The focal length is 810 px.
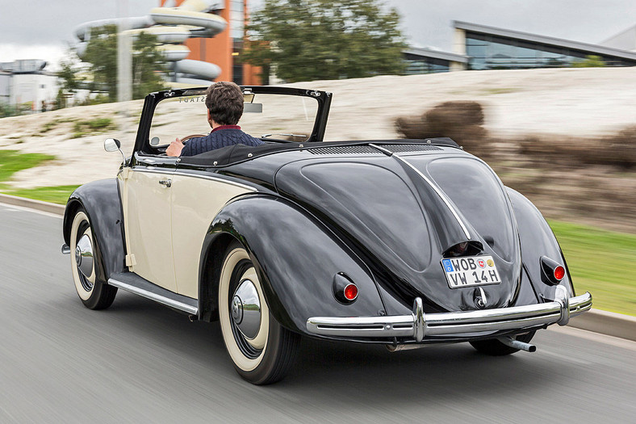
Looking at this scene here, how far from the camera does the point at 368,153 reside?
4.36 meters

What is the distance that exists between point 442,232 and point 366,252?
0.39 m

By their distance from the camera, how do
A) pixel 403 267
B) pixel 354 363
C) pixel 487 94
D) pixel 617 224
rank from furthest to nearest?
1. pixel 487 94
2. pixel 617 224
3. pixel 354 363
4. pixel 403 267

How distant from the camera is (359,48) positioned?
159 feet

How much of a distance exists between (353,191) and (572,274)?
383cm

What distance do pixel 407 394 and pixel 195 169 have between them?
1784 mm

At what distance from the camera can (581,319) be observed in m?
5.48

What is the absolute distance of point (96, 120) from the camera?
3197 cm

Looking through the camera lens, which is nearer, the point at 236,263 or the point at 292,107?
the point at 236,263

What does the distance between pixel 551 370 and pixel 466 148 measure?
9.16 m

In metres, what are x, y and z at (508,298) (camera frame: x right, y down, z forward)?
(0.90, 0.41, 3.85)

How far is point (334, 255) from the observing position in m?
3.78

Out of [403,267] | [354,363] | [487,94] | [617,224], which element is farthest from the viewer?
[487,94]

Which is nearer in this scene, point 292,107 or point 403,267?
point 403,267

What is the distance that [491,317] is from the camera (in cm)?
366

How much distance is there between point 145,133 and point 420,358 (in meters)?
2.53

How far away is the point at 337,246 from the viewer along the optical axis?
3818 mm

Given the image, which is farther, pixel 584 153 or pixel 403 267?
pixel 584 153

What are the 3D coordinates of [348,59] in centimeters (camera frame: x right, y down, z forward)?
(179, -902, 4812)

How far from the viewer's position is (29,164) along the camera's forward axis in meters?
23.7

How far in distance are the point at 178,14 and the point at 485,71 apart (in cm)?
3701

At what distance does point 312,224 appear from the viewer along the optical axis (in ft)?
12.9

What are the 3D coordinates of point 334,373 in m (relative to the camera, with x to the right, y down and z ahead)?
(0.09, 0.84, 4.25)
